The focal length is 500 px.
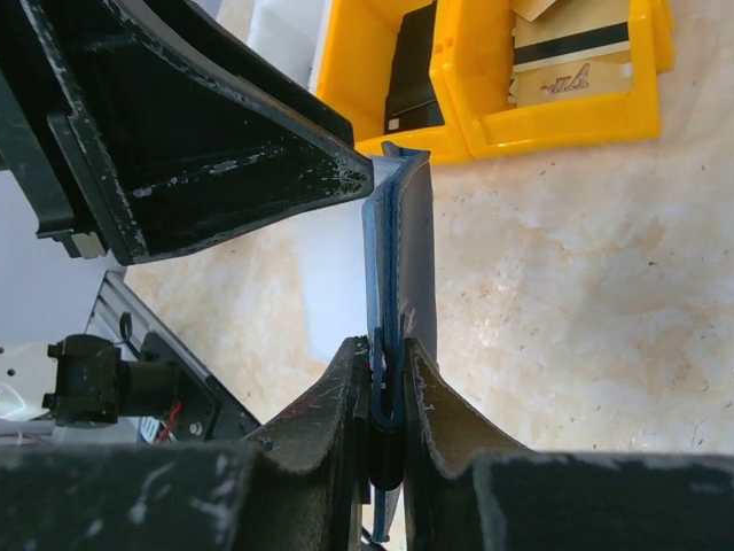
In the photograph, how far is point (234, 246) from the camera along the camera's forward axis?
58.2 cm

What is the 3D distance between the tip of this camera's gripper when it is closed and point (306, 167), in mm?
67

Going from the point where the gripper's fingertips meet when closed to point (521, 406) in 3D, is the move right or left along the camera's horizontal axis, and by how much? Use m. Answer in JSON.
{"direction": "right", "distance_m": 0.095}

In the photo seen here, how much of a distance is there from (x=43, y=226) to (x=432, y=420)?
0.128 m

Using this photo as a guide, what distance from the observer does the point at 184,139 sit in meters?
0.152

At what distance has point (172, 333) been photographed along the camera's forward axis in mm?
643

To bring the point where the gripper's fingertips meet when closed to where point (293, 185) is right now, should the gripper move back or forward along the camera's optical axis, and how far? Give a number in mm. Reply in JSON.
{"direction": "forward", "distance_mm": 23}

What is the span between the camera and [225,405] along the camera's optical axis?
1.743ft

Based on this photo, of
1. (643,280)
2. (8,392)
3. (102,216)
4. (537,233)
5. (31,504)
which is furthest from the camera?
(8,392)

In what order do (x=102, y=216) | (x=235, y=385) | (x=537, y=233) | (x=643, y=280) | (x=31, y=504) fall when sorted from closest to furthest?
1. (x=31, y=504)
2. (x=102, y=216)
3. (x=643, y=280)
4. (x=537, y=233)
5. (x=235, y=385)

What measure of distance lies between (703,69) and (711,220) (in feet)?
0.308

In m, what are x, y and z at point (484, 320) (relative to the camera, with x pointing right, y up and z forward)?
(0.084, -0.032, 0.348)

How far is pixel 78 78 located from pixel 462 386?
0.292m

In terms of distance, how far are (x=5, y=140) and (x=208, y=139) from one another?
5.0 centimetres

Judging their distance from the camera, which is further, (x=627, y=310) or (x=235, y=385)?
(x=235, y=385)

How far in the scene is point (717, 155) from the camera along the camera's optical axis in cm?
26.7

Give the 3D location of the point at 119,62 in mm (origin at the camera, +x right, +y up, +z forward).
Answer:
(-65, 56, 134)

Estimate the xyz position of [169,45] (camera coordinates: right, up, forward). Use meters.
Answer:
(-0.050, 0.059, 0.130)

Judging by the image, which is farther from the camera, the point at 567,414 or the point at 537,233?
the point at 537,233

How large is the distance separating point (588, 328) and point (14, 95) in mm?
292

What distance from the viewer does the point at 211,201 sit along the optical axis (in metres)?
0.166

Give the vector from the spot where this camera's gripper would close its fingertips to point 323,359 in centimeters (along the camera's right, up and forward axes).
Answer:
(-4.4, -5.4, 30.0)

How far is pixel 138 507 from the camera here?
3.2 cm

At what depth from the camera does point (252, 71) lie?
18.4cm

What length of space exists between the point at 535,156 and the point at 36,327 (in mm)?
770

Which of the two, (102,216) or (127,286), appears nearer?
(102,216)

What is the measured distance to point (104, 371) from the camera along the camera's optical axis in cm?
51.3
